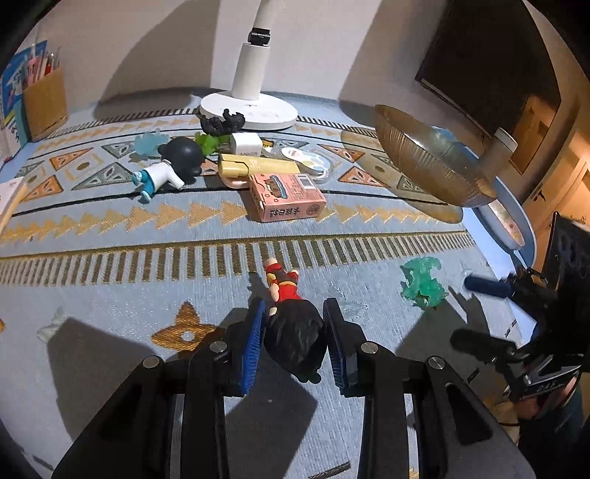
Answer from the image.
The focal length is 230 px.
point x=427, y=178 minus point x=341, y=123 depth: -135 millimetres
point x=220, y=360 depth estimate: 71 millimetres
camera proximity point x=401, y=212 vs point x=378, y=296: Point x=378, y=296
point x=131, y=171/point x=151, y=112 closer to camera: Point x=131, y=171
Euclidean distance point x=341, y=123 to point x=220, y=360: 445 millimetres
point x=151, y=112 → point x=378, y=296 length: 397 millimetres
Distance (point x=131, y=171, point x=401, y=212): 306 millimetres
